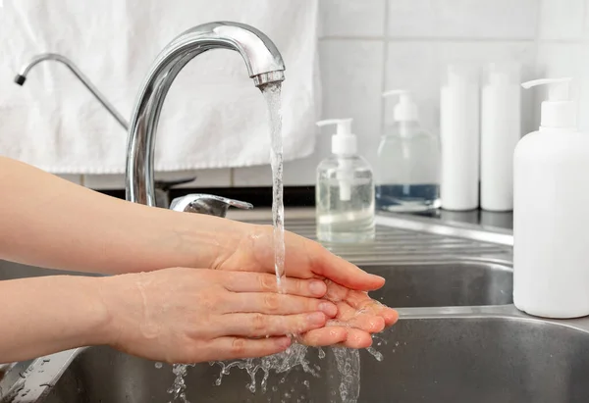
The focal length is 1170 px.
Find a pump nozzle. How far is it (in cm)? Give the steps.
Pixel: (343, 150)
Edge pixels: (340, 119), (348, 200)
Apparent span = √((348 - 340)² + (200 - 119)²) = 81 px
True span ≈ 10.0 cm
Depth = focal length × true span / apparent span = 1170 × 10.0 / 81 = 144.4 cm
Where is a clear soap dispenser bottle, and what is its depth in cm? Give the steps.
Pixel: (345, 190)
Edge pixels: (342, 119), (347, 241)
Apparent span = √((347 - 342)² + (241 - 119)²) = 122 px
True span ≈ 15.5 cm
Depth = focal length × true span / apparent span = 1170 × 15.5 / 122 = 148.6 cm
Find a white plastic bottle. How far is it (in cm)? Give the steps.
Pixel: (499, 135)
Edge pixels: (495, 210), (503, 63)
Apparent span = √((503 - 495)² + (210 - 63)²) = 147 px
True span ≈ 19.4 cm
Depth = focal length × true span / apparent span = 1170 × 19.4 / 147 = 154.4 cm
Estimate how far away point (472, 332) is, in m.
1.211
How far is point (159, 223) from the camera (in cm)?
116.5
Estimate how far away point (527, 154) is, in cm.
117.4
